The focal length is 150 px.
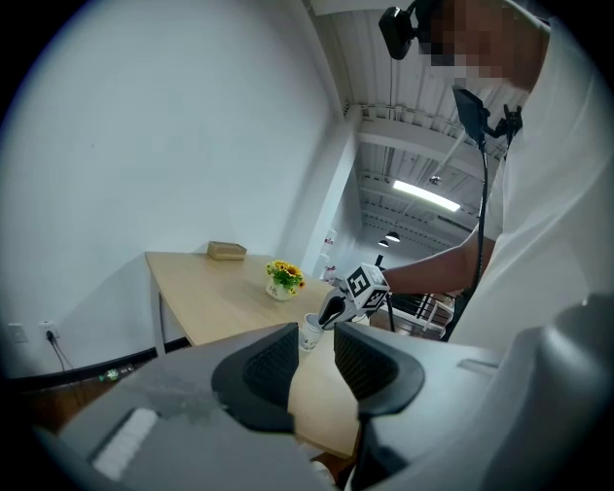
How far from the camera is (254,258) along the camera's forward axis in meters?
1.120

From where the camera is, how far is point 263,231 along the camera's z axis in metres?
1.222

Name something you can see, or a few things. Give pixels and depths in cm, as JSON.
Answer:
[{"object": "cups", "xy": [310, 331], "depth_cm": 36.8}]

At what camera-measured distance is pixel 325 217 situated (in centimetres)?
165.2

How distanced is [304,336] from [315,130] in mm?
1644

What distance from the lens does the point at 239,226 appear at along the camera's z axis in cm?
99.2

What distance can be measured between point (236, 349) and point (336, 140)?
1.908 meters

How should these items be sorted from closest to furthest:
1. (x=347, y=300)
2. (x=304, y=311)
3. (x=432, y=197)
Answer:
(x=347, y=300) < (x=304, y=311) < (x=432, y=197)

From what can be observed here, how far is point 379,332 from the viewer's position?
0.078m

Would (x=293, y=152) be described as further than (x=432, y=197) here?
No

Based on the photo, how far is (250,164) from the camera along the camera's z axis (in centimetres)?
86.1

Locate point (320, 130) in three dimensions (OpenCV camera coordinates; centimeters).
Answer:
(13.4, -119.1, 129.8)

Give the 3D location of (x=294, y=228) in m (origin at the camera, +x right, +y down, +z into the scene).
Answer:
(-0.138, -0.181, 1.597)

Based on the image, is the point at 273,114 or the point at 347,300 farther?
the point at 273,114

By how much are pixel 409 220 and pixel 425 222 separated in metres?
0.482

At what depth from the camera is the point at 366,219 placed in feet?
13.539

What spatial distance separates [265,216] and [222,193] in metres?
0.428

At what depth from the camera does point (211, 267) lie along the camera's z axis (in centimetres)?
67.3
